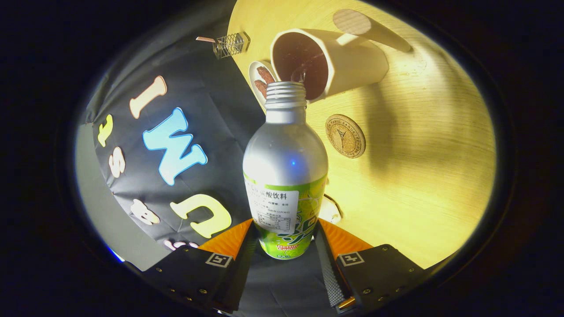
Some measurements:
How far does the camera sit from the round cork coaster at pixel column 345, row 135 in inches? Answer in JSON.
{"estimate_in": 10.4}
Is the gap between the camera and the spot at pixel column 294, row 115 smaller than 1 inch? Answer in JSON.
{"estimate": false}
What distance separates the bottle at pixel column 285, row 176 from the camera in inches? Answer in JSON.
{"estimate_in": 3.1}
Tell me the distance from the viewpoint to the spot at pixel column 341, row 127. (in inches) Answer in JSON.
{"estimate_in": 10.2}
